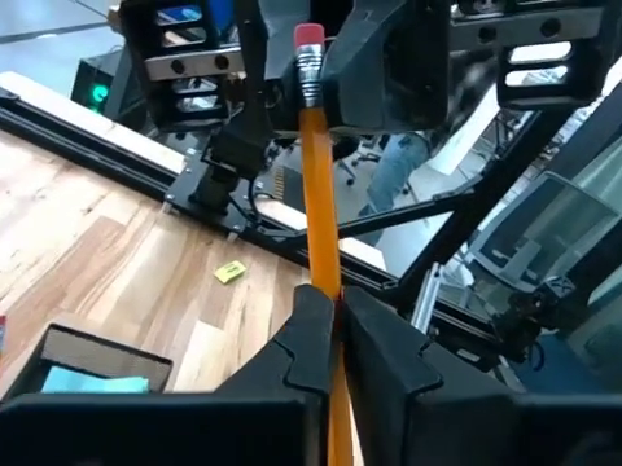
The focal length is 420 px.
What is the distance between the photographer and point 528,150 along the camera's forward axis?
0.579 m

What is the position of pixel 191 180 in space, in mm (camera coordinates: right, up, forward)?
(-193, 84, 674)

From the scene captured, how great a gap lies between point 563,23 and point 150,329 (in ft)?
1.405

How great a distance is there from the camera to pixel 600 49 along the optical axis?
0.151 metres

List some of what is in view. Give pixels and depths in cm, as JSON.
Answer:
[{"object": "pink eraser", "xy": [309, 35], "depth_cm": 10.5}]

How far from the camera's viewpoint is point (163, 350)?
428 mm

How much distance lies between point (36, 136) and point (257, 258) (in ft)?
1.189

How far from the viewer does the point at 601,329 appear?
1.809 meters

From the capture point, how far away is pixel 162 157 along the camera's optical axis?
728 millimetres

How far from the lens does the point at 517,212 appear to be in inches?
97.25

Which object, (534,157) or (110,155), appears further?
(110,155)

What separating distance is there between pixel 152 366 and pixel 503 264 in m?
2.567

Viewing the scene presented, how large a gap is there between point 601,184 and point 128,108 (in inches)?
100.27

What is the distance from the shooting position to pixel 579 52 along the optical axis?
0.152 m

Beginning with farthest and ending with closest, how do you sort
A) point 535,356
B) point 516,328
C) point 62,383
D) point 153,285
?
point 535,356 > point 516,328 > point 153,285 > point 62,383

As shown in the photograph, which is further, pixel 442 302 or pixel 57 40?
pixel 57 40

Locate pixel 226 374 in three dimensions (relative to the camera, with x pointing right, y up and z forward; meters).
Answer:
(-0.090, -0.150, 0.441)

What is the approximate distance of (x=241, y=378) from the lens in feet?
0.200
